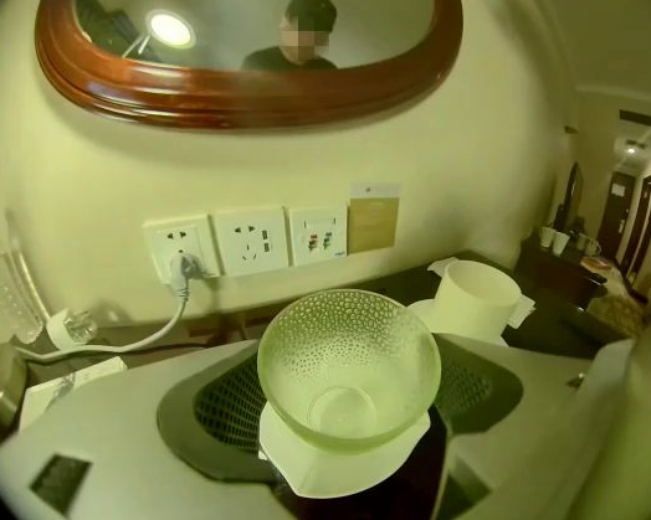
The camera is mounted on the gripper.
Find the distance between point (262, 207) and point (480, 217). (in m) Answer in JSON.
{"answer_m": 0.562}
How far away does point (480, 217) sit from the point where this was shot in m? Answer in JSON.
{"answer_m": 0.428}
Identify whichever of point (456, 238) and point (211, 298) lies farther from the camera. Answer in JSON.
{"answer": "point (456, 238)"}
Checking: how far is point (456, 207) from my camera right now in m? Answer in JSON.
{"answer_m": 0.371}
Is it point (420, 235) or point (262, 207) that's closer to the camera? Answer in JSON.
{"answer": "point (262, 207)"}
